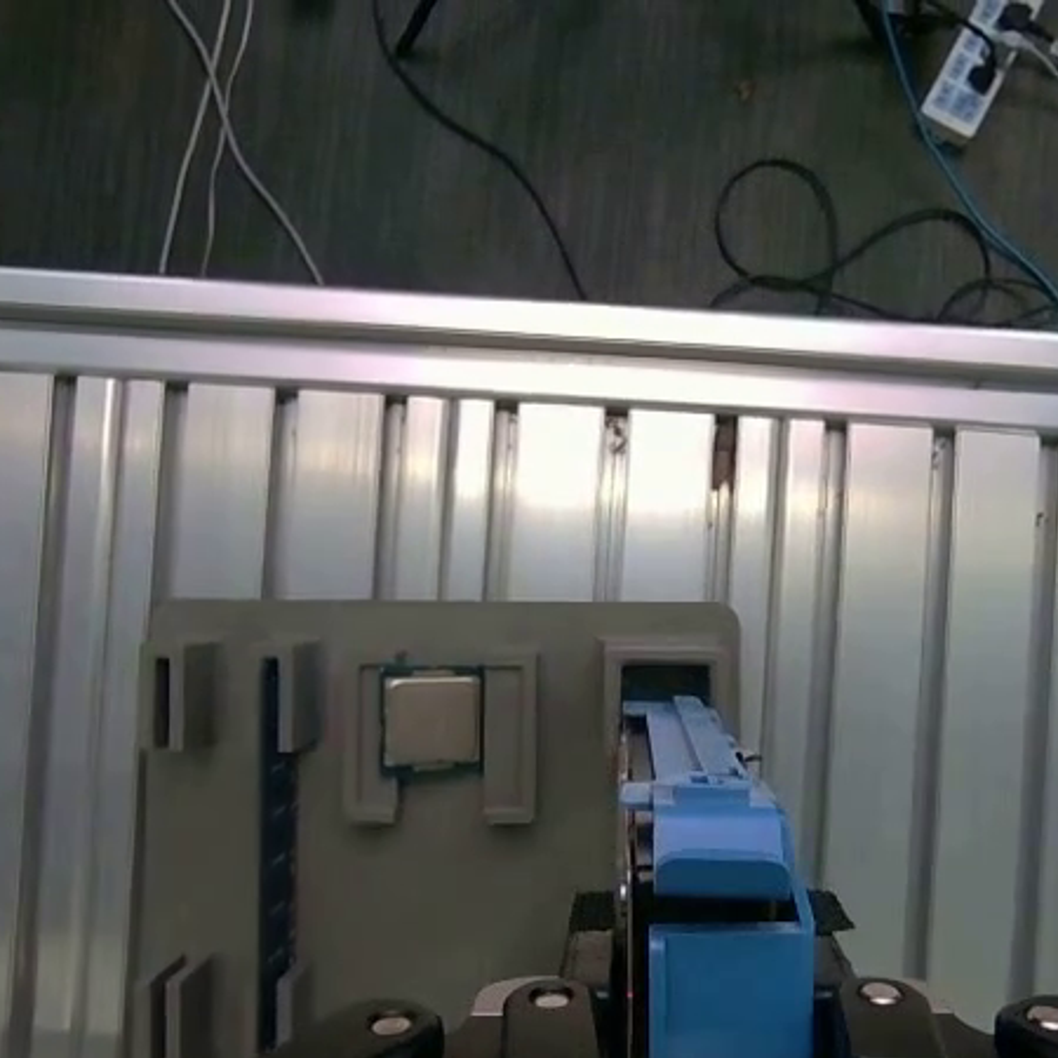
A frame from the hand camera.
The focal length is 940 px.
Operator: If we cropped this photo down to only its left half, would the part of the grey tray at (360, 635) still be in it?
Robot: yes
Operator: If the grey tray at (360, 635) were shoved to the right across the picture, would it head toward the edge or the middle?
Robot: the middle
